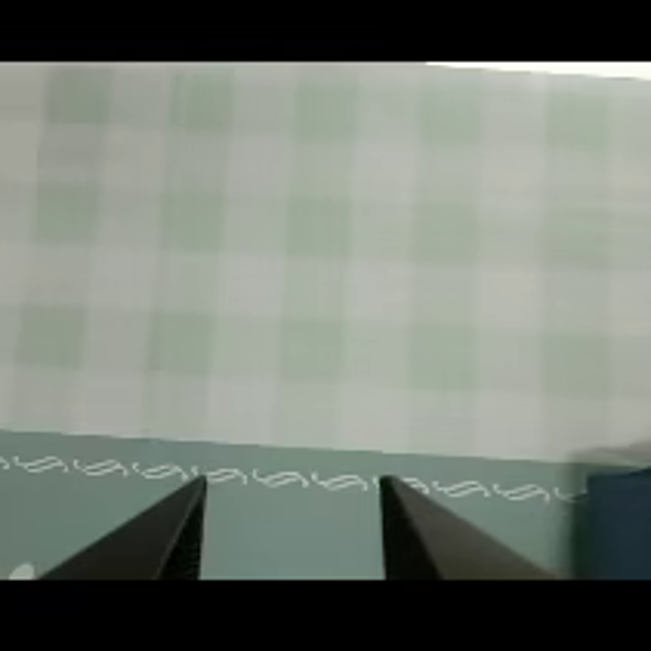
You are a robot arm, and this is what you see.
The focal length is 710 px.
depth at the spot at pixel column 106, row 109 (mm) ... 466
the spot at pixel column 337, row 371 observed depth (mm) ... 436
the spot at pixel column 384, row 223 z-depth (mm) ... 459
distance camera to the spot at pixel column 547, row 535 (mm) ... 418
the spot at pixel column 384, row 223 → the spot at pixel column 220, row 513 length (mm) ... 208
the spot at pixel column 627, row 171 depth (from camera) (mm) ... 474
